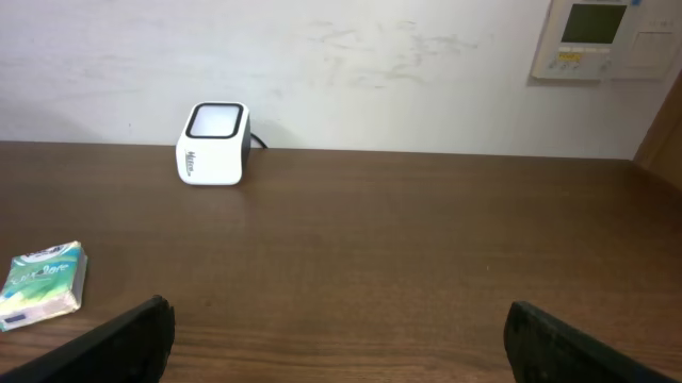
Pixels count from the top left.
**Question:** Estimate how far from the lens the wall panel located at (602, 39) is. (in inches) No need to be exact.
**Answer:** About 22 inches from the camera.

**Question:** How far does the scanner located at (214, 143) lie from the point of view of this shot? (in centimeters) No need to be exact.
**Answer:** It's about 48 centimeters away.

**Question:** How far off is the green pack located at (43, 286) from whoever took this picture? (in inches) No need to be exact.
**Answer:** It's about 11 inches away.

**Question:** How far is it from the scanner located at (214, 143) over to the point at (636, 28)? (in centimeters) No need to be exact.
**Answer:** Somewhere around 68 centimeters.

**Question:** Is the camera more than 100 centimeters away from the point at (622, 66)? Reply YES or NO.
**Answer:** NO.

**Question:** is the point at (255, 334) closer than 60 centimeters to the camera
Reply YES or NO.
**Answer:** YES.

